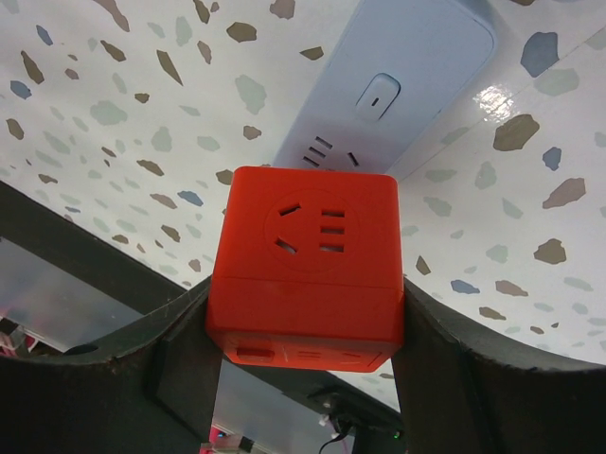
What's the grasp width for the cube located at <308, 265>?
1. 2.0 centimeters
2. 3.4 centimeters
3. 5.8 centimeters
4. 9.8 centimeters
3
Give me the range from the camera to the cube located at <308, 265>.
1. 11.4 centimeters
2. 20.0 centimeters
1
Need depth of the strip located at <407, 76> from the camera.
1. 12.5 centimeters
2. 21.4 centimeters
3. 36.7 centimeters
1
